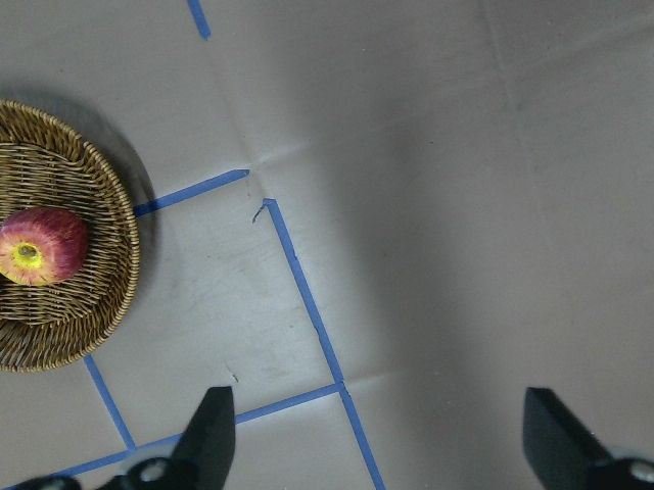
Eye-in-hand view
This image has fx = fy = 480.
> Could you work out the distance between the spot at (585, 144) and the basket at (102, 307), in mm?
475 millimeters
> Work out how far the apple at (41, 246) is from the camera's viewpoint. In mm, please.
393 millimeters
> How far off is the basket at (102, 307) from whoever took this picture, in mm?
457 millimeters
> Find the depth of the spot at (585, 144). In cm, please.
43.2 centimeters
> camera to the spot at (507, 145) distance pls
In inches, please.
17.0 inches
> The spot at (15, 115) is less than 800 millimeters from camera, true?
Yes
